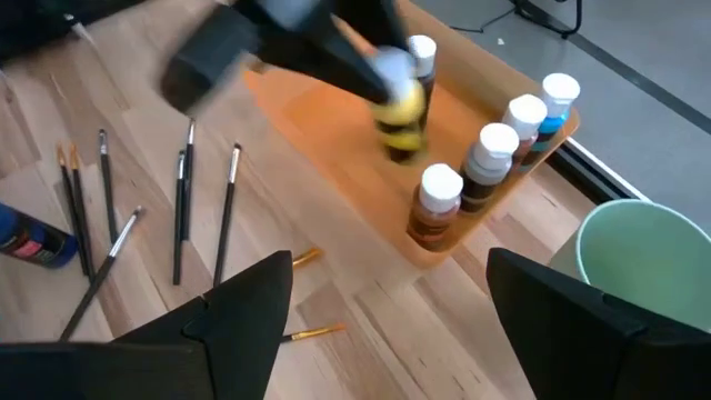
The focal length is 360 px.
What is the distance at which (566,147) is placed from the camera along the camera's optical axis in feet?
1.137

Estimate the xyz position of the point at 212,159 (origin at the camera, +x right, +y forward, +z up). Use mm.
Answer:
(-154, 367, 42)

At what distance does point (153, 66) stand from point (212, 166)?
174 mm

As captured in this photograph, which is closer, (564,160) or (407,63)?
(407,63)

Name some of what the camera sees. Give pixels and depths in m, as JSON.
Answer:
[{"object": "translucent orange tray", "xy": [323, 133], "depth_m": 0.378}]

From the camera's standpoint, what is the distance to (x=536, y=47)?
5.254 feet

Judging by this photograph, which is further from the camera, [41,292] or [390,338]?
[41,292]

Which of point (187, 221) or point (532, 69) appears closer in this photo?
point (187, 221)

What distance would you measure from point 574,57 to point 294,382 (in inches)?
70.79

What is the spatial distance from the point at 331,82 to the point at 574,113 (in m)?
0.217

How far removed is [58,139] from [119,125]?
0.210ft

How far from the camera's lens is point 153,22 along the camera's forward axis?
46.4cm

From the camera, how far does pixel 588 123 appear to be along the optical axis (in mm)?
1410

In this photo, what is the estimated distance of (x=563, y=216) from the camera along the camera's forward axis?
33.0 centimetres

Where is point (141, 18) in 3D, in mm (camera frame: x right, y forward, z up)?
(-292, 469, 239)

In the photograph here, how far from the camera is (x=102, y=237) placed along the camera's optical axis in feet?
1.089

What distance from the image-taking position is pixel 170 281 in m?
0.312

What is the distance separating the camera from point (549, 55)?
157.6 cm
